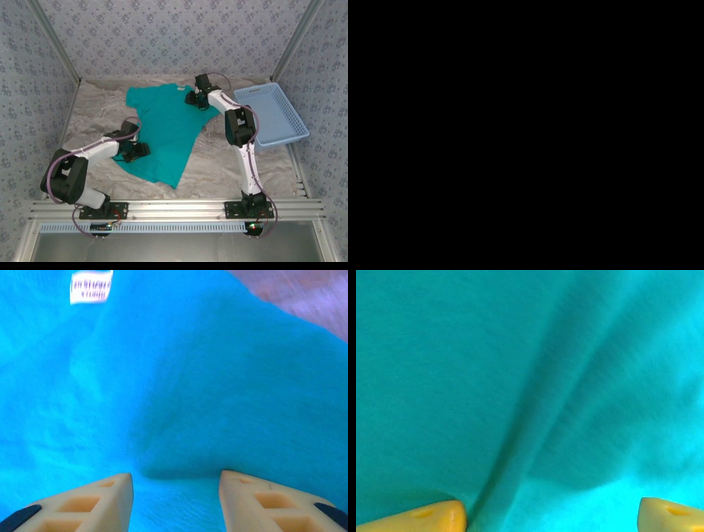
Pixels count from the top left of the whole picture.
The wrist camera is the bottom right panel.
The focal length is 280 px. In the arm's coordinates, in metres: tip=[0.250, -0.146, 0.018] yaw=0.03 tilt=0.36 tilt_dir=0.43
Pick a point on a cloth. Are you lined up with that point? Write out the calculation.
Cloth: at (526, 345)
Spot straight below the gripper: (543, 505)
Offset right in the picture ≈ -0.003 m
Offset up in the picture ≈ 0.054 m
Picture right, in the arm's axes = (cos(yaw), sin(yaw)) = (cos(0.03), sin(0.03)) = (1.000, 0.030)
Picture up, in the arm's axes = (-sin(yaw), cos(yaw)) = (-0.030, 1.000)
Move = offset right × picture right + offset up × picture up = -0.003 × (1.000, 0.030) + 0.054 × (-0.030, 1.000) = (-0.005, 0.054) m
Target = tip + move = (0.250, -0.146) + (-0.005, 0.054) = (0.245, -0.092) m
Length of the move = √((-0.005)² + 0.054²) = 0.054 m
Lined up (within 0.02 m)? 0.054 ≥ 0.02, so no
